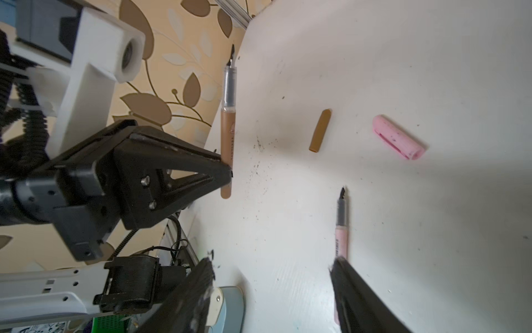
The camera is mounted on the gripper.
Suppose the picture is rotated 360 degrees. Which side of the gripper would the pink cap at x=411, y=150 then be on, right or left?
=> right
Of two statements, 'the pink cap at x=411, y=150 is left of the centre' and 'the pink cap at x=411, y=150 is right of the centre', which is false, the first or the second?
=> the first
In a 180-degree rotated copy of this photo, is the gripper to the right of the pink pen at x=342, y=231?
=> yes
